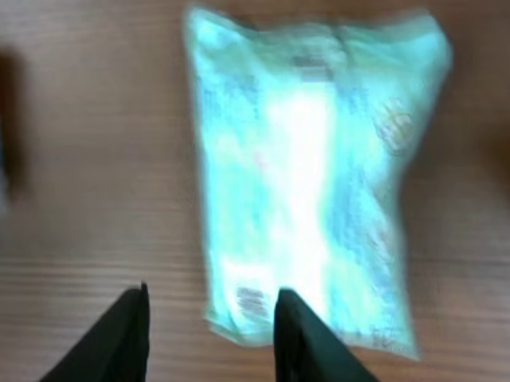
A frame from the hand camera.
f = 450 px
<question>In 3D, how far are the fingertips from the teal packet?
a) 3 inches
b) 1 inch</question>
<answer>a</answer>
